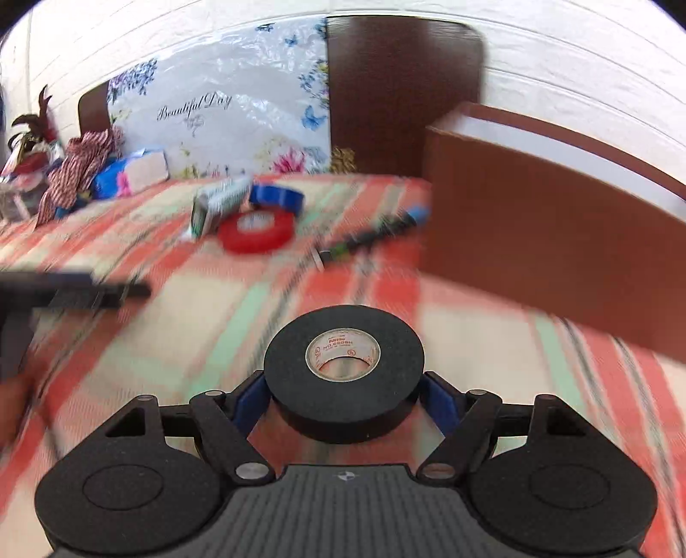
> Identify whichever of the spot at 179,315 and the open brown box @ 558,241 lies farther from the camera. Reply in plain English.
It's the spot at 179,315.
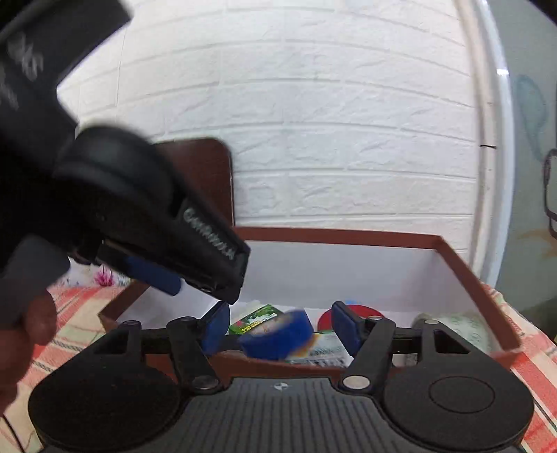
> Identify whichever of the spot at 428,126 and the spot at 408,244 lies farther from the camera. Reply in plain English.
It's the spot at 428,126.
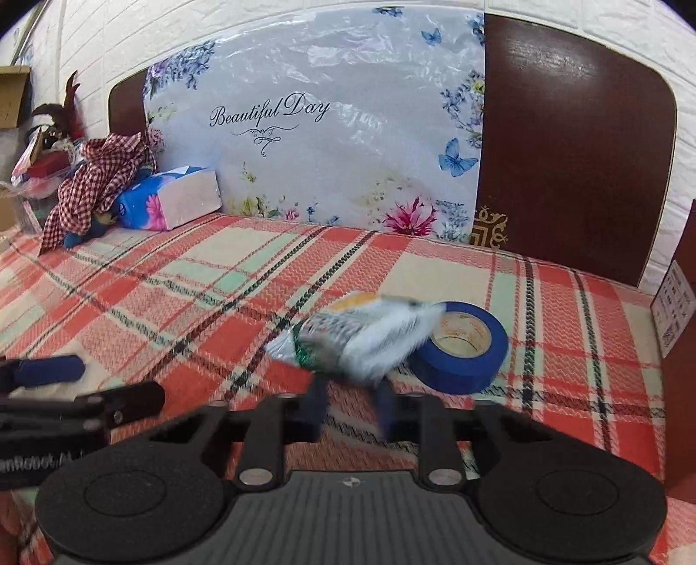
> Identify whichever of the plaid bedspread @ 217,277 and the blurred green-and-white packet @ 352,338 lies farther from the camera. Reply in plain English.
It's the plaid bedspread.
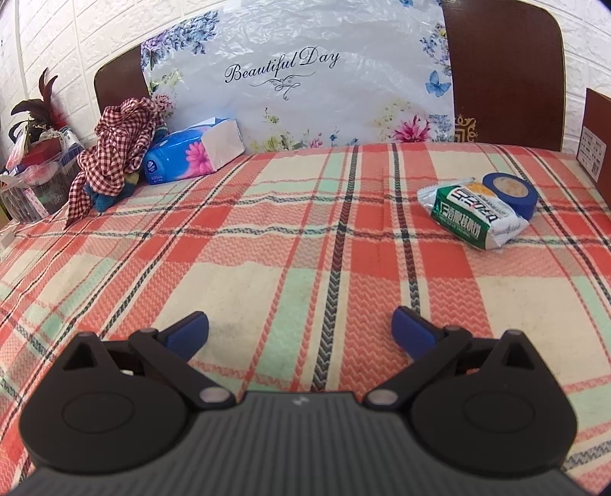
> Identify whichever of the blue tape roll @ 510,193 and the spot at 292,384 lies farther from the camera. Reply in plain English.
It's the blue tape roll @ 510,193.
